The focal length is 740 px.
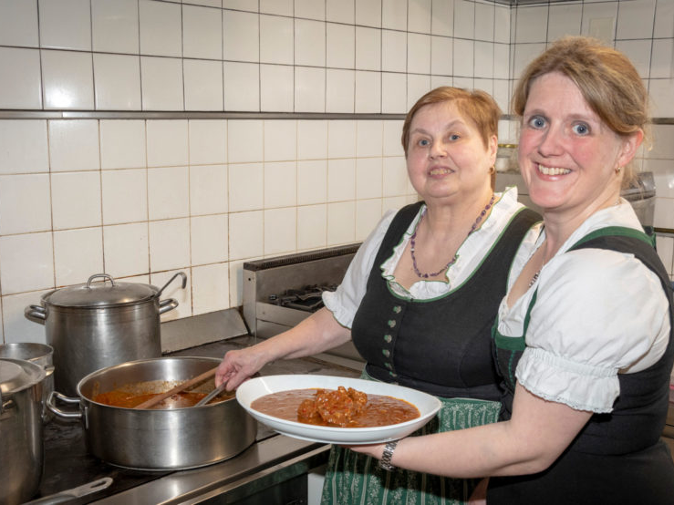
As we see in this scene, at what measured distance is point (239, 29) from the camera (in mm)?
2352

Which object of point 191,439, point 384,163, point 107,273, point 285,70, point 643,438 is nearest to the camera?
point 643,438

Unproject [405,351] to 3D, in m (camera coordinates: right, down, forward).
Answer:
(0.14, 0.20, 1.47)

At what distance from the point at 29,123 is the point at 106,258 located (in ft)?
1.39

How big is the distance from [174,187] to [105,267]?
0.32 metres

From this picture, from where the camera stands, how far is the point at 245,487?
150cm

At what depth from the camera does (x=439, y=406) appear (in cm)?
120

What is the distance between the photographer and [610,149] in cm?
105

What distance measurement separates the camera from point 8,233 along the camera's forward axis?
1.92m

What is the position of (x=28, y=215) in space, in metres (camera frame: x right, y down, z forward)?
(-0.81, -0.10, 1.95)

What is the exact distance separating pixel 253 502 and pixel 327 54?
5.36 ft

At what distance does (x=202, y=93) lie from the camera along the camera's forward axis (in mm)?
2270

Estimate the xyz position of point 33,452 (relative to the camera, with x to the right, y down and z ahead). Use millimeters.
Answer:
(-549, 362, 1338)

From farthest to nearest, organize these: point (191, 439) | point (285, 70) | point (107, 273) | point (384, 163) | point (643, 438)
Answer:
point (384, 163), point (285, 70), point (107, 273), point (191, 439), point (643, 438)

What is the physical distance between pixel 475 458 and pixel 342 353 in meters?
1.09

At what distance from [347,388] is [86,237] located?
3.45 ft

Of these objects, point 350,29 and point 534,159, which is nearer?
point 534,159

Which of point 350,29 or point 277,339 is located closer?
point 277,339

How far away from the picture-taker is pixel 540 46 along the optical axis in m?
3.44

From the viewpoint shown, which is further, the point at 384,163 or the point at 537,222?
the point at 384,163

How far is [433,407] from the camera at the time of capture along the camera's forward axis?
4.02 feet

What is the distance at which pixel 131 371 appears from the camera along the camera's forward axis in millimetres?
1671

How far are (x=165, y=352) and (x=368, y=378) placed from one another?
0.86 meters
